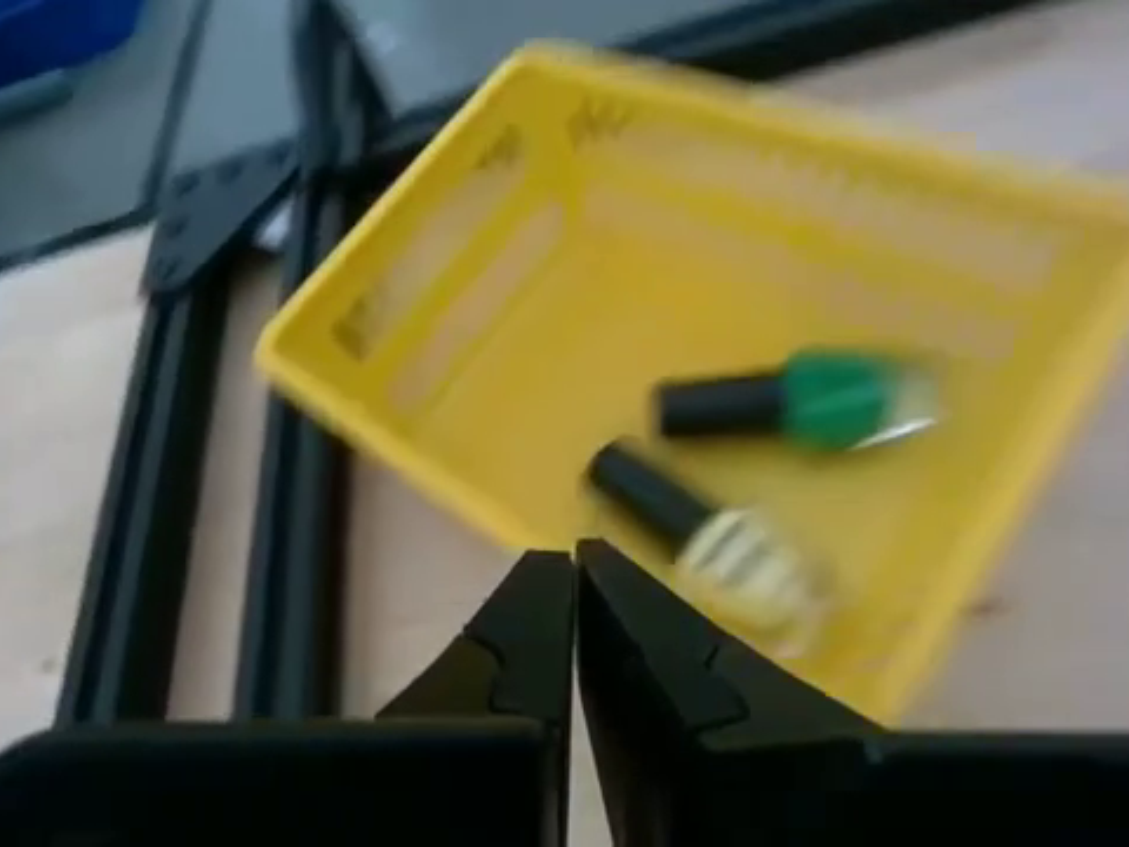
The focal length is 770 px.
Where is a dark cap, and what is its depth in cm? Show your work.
Pixel: (666, 507)
Edges: (594, 457), (696, 528)
Size in the image = sqrt((696 - 594)**2 + (528 - 457)**2) = 124 px
Actual size ~ 3.2 cm
Distance from the camera = focal length * actual size / size in the image = 770 * 3.2 / 124 = 19.9 cm
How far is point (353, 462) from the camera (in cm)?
23.3
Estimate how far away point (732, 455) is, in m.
0.195
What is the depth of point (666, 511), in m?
0.183
